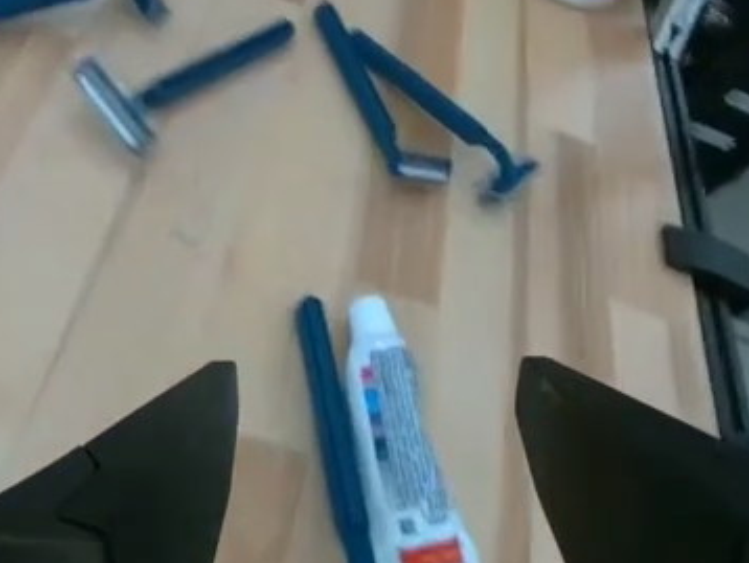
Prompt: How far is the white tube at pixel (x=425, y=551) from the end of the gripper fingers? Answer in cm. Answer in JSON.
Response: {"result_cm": 14.1}

